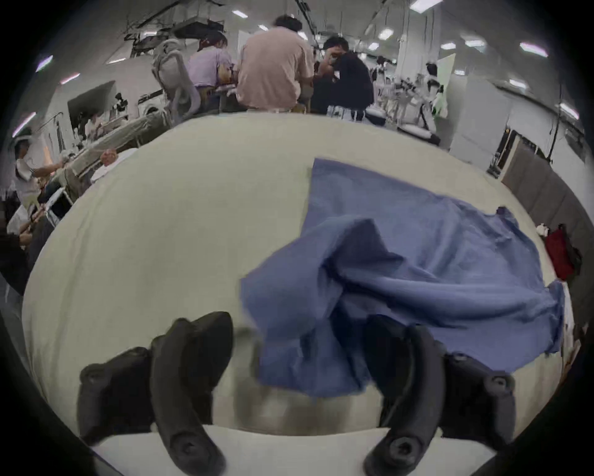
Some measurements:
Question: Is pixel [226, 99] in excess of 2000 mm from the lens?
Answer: nope

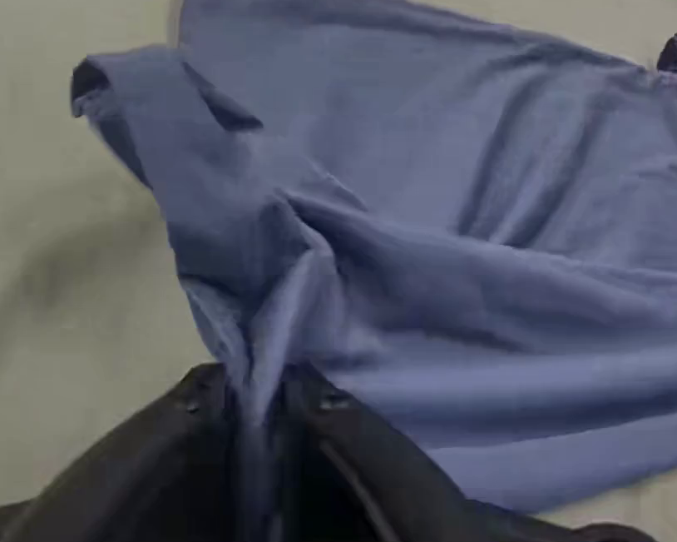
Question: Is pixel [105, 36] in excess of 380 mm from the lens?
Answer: nope

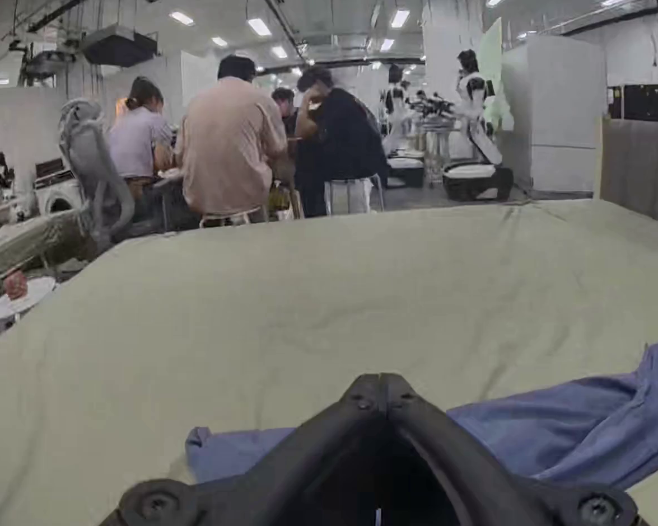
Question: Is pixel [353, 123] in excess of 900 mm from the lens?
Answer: yep

